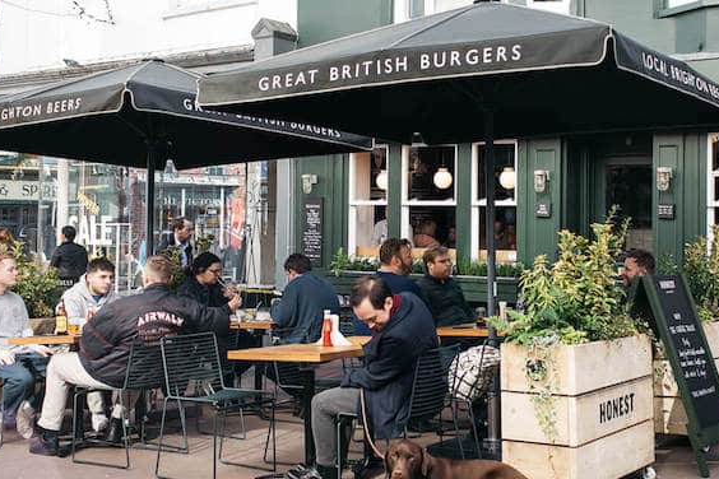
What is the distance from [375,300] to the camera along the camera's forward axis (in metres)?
6.29

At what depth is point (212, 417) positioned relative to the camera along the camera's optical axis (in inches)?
371

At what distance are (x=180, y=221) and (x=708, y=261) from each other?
24.9 feet

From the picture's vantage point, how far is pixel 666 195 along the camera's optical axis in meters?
12.1

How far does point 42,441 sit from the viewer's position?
26.2 ft

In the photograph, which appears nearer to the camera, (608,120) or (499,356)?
(499,356)

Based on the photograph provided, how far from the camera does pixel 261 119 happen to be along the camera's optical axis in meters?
8.80

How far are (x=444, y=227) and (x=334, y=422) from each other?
7832 millimetres

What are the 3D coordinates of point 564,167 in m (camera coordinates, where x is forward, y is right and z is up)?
(12.80, 2.55, 0.90)

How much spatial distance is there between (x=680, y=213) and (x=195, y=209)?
7.88 metres

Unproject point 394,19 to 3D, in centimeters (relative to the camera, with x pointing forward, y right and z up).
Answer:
(1425, 49, 305)

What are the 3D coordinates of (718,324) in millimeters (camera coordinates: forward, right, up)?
(7955, 2783, -658)

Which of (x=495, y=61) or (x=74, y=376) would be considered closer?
(x=495, y=61)

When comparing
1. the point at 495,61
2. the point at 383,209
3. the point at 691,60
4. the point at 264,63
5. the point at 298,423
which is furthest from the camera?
the point at 383,209

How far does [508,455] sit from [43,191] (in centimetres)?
1409

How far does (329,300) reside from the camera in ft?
29.2

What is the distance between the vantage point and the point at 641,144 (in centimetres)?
1271

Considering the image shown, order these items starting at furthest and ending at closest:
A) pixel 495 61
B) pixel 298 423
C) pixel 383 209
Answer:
pixel 383 209 > pixel 298 423 > pixel 495 61

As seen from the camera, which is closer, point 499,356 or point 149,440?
point 499,356

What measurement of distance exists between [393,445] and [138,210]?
12.4 meters

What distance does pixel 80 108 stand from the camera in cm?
814

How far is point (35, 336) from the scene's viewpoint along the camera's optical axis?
8305 millimetres

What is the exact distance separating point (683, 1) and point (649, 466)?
701 cm
